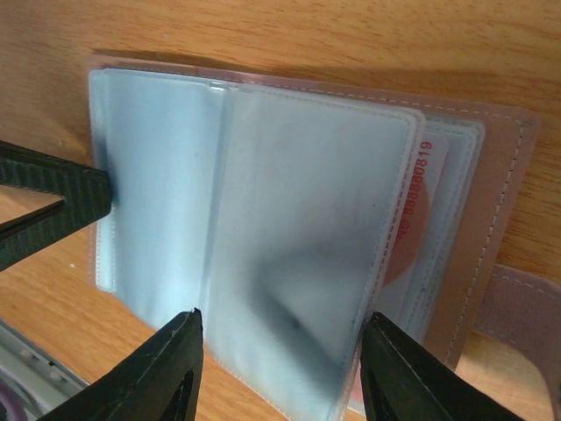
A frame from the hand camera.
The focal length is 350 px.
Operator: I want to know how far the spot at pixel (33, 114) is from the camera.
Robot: Roughly 0.164 m
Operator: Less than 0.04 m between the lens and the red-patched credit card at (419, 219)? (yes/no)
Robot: No
